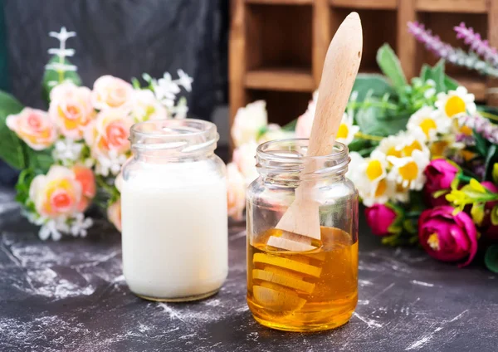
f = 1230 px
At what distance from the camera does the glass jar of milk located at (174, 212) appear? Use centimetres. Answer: 63.2 centimetres.
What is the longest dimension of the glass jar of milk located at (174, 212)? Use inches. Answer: 3.7 inches.
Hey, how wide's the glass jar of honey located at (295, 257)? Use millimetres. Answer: 53 millimetres.
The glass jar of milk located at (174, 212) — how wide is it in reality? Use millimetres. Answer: 54 millimetres.
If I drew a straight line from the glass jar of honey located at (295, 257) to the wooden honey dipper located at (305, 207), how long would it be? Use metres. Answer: 0.025 metres.
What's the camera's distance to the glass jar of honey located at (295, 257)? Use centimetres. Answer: 59.1 centimetres.
